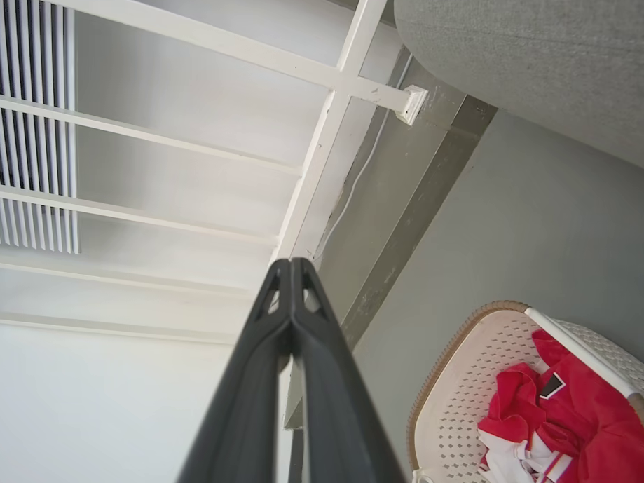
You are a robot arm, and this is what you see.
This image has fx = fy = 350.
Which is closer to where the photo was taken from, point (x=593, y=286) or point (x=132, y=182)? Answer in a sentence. Comparing how far point (x=593, y=286) and point (x=132, y=182) are from the camera, the nearer is point (x=593, y=286).
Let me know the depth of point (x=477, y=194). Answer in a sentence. The photo places point (x=477, y=194) at a depth of 65.7 cm.
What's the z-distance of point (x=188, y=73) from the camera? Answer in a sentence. From where the picture was taken, point (x=188, y=73) is about 82.2 cm away.
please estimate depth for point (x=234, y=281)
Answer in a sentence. In this image, the depth of point (x=234, y=281) is roughly 114.6 cm.
